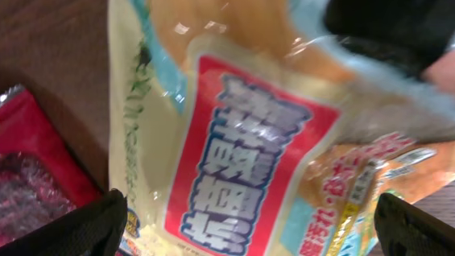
the red snack bag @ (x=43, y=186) forward distance from tips along the gripper's pointing direction (mm):
43
gripper lateral delta to the red snack bag (mm):
117 left
